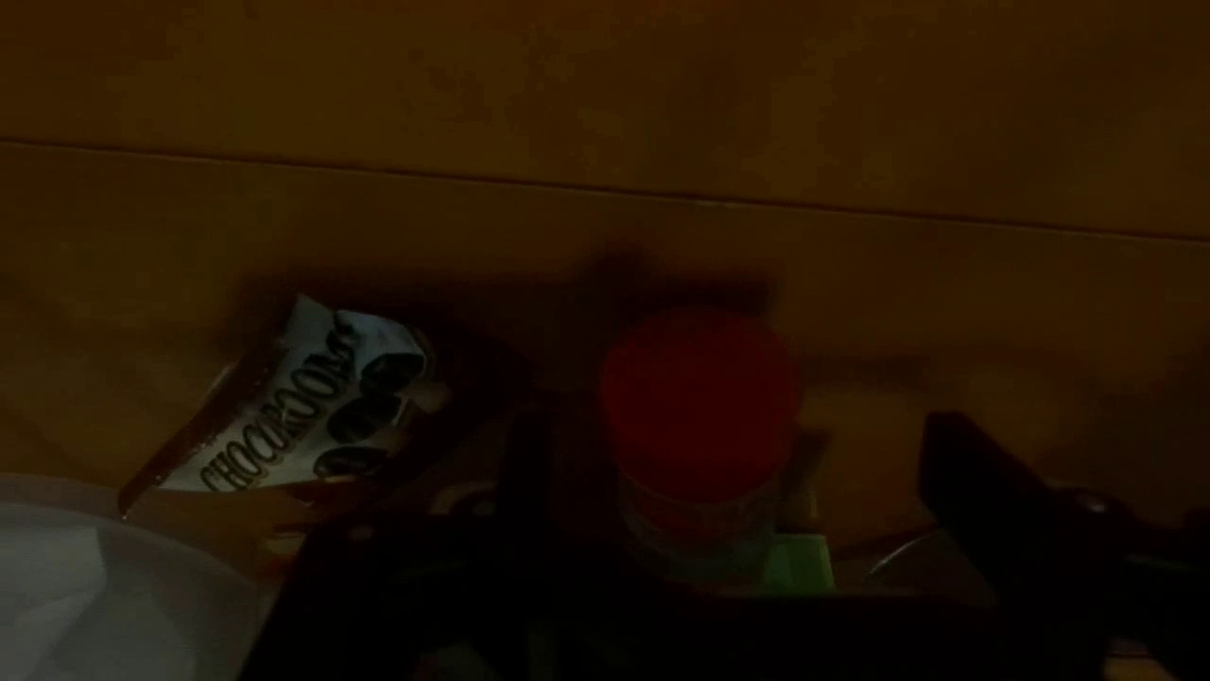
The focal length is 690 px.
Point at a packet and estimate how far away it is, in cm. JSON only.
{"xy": [313, 410], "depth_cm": 17.6}
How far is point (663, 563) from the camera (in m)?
0.202
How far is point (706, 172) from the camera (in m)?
0.166
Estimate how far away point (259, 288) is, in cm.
19.5
